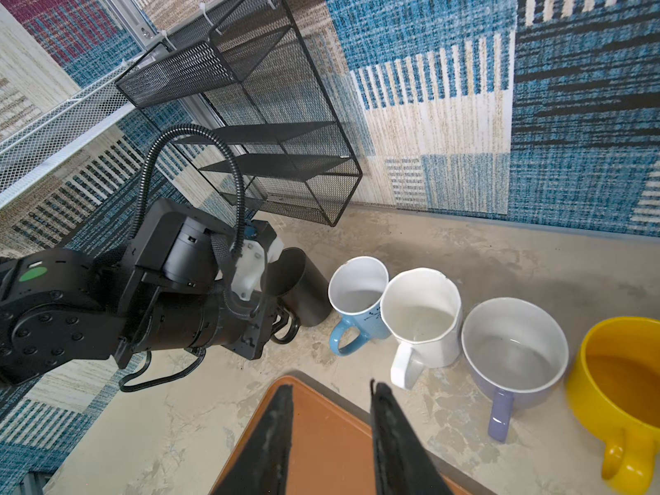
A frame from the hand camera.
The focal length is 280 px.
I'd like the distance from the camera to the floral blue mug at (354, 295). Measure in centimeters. Around 40.8 cm.
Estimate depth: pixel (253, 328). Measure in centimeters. Around 31.3 cm.
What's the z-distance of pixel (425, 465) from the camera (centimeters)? Around 6.2 cm.
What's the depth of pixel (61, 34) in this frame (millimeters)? Around 485 mm.
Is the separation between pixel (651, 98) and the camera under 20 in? Yes.
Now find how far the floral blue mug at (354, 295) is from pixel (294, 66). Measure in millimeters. Around 363 mm.
